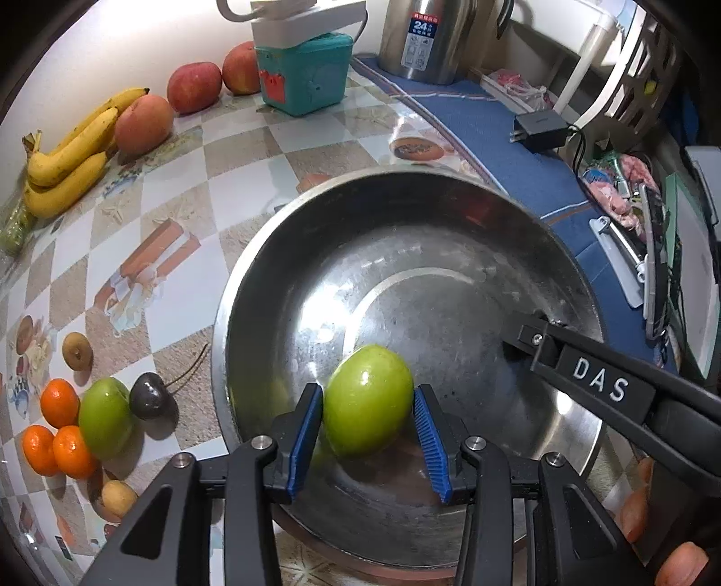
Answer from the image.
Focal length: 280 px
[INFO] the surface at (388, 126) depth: 227 mm
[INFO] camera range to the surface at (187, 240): 160 mm
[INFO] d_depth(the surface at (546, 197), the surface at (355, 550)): 138 mm
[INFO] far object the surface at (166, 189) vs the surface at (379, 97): The surface at (379, 97)
